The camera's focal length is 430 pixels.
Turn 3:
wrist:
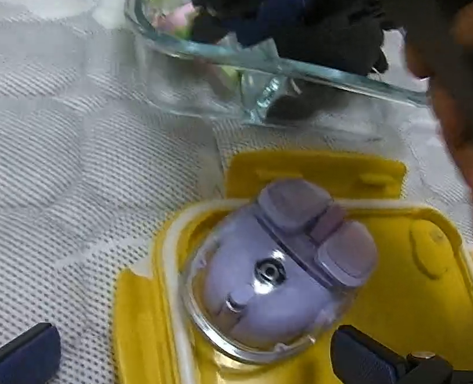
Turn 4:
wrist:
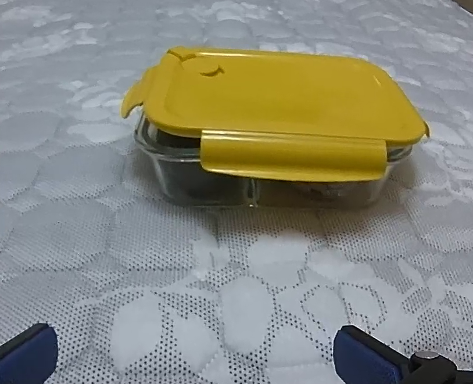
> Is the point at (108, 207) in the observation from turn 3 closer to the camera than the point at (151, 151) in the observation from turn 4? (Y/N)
Y
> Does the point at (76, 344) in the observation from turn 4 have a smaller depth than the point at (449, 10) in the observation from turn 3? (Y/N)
N
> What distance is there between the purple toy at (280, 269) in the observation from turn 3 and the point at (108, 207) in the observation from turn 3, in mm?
83 millimeters
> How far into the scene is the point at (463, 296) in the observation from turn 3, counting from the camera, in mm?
227 millimeters
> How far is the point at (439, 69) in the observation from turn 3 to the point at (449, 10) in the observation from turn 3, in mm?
20 millimeters
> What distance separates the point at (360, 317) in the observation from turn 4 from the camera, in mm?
236 millimeters
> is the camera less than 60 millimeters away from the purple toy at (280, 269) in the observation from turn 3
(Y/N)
N
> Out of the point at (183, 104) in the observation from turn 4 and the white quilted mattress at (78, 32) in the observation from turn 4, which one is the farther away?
The white quilted mattress at (78, 32) in the observation from turn 4
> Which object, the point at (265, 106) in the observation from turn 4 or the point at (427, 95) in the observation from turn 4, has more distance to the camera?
The point at (427, 95) in the observation from turn 4
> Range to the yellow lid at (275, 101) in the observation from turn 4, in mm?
307 millimeters
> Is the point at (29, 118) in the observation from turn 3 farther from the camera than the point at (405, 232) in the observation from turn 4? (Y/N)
N
